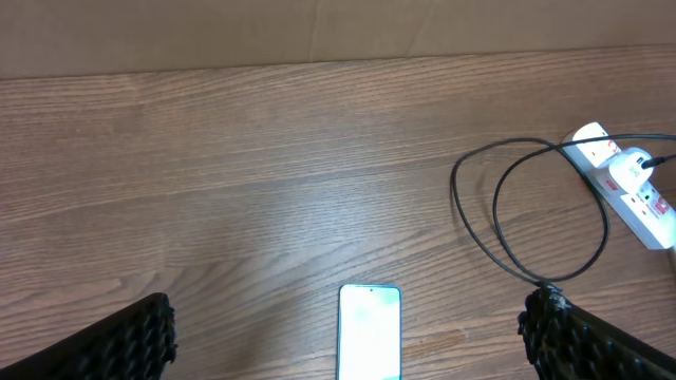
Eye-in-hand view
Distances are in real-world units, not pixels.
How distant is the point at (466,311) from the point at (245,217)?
Around 30.4 cm
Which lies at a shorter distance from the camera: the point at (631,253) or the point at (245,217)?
The point at (245,217)
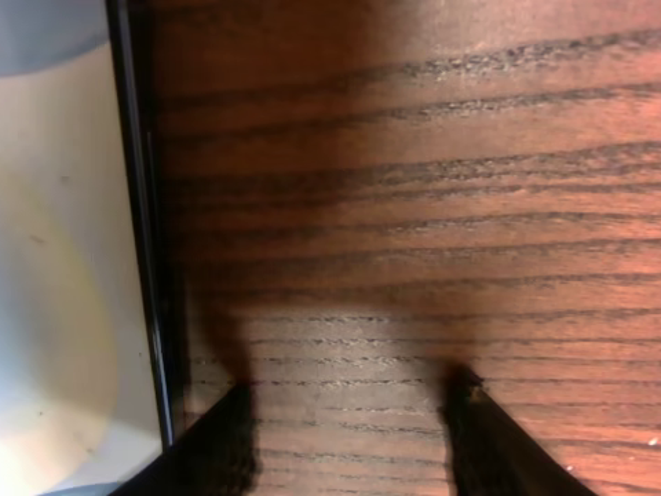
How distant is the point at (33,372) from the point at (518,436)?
Around 9.6 cm
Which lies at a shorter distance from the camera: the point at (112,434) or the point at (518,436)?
The point at (518,436)
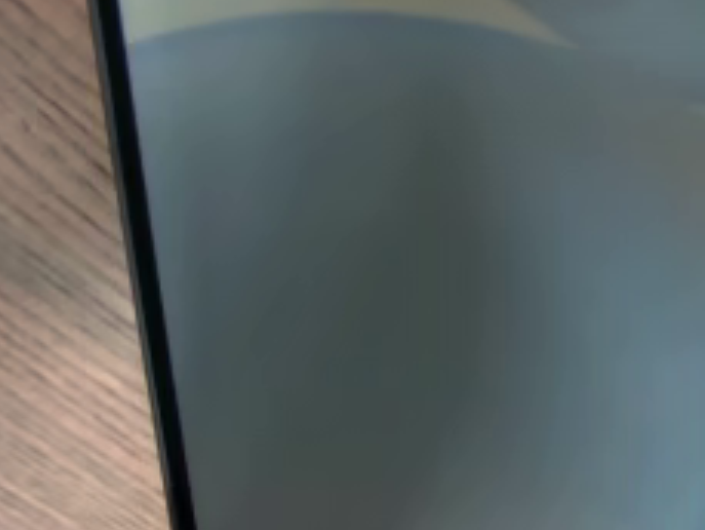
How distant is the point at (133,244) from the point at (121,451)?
Around 13.6 cm
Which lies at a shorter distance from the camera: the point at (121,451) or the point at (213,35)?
The point at (213,35)
